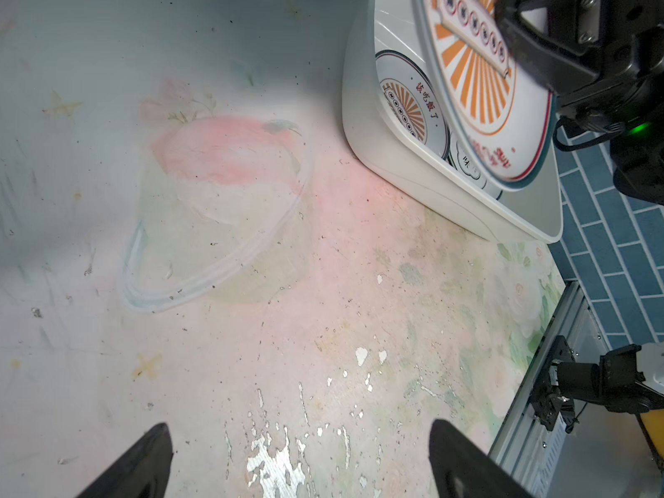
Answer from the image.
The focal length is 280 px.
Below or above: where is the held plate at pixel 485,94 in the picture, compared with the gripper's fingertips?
above
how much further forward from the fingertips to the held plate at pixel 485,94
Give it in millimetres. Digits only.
124
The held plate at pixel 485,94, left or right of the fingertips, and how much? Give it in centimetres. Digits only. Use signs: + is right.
10.7
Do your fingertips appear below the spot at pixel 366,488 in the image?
no
